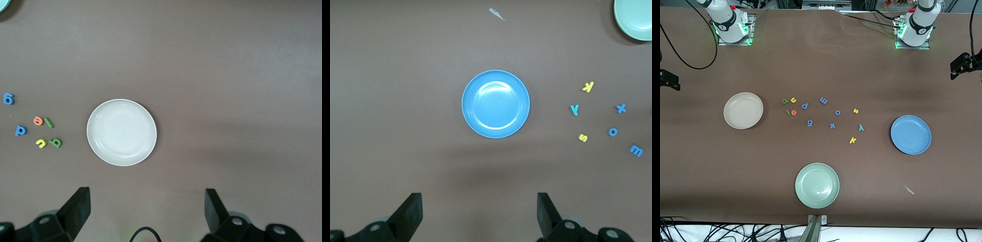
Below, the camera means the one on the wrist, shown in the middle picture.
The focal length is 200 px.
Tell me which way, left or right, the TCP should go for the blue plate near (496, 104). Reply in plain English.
My answer: right.
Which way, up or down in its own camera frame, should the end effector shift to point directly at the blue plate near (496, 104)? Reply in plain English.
Up in the wrist-cam view.
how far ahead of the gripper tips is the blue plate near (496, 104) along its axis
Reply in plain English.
About 42.5 centimeters along the axis.
